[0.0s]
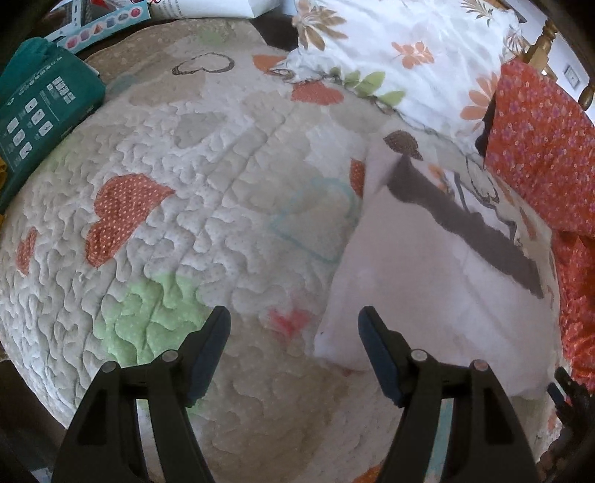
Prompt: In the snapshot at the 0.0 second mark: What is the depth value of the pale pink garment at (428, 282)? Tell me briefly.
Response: I'd estimate 167mm.

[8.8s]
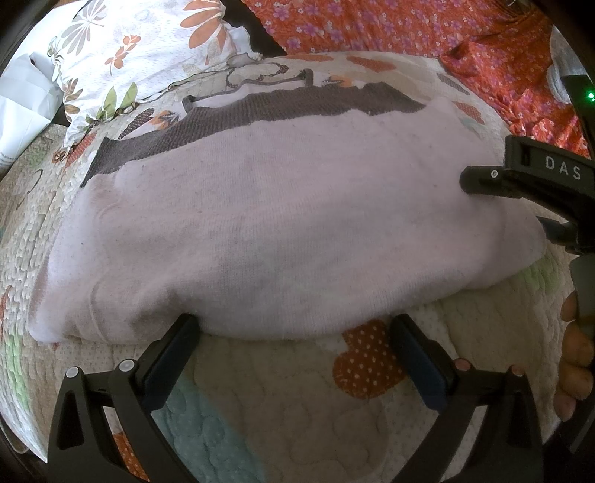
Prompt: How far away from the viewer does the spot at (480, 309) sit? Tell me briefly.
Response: Approximately 100mm.

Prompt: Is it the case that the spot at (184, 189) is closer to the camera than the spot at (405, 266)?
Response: No

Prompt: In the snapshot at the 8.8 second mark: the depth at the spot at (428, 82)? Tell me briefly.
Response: It's about 259mm away.

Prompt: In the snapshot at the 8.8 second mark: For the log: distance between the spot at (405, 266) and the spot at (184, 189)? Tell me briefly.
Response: Roughly 124mm.

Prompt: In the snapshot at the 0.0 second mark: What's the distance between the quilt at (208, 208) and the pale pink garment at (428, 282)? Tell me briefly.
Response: About 192mm.

